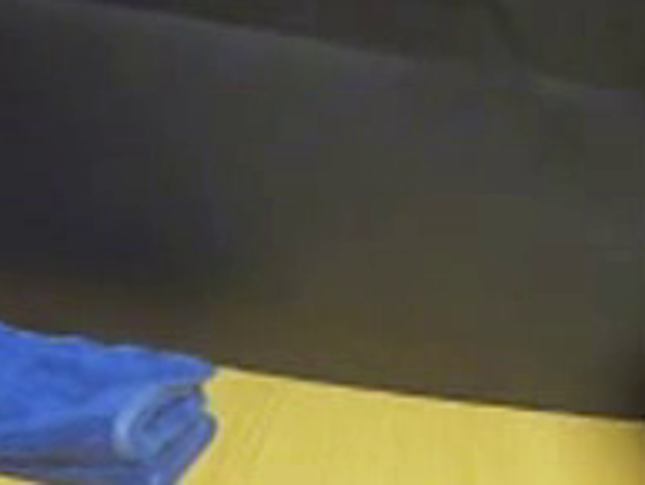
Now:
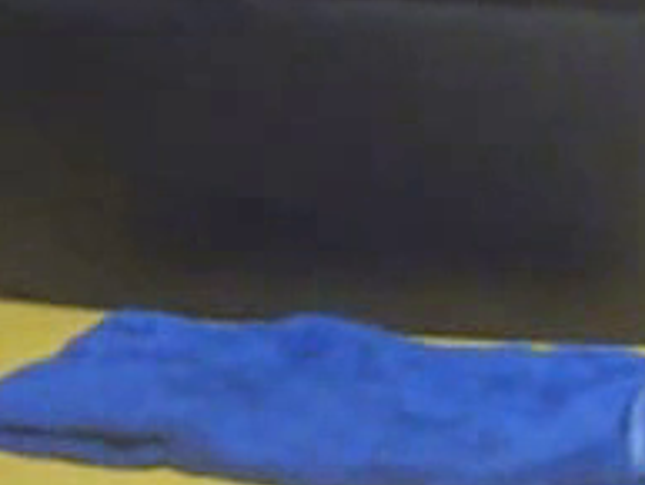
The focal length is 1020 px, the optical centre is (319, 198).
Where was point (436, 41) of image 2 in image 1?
[34, 32]
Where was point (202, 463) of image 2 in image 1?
out of view
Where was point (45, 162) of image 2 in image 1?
out of view
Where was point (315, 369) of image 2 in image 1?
out of view
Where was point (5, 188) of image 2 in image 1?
out of view
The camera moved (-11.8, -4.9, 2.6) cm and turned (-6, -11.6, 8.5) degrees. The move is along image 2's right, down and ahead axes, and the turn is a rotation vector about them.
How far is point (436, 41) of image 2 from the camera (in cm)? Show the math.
In image 1: (34, 32)
Lens distortion: too large to triangulate
Depth ≈ 48.9 cm
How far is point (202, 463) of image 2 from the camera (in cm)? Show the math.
In image 1: out of view, so can't triangulate
Depth ≈ 44.4 cm
